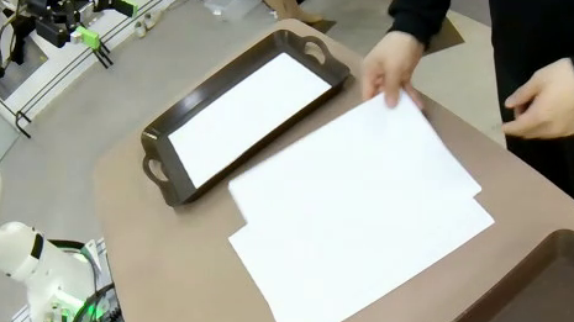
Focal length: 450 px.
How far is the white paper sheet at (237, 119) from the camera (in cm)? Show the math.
True size: about 30.0 cm
Endpoints: (182, 162), (307, 68)
Apparent size = sqrt((307 - 182)^2 + (162 - 68)^2) = 156 px
Distance from the camera = focal length * true size / apparent size = 450 * 30.0 / 156 = 86.5 cm
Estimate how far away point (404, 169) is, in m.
0.611
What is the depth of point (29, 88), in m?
3.947
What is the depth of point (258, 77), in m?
0.880
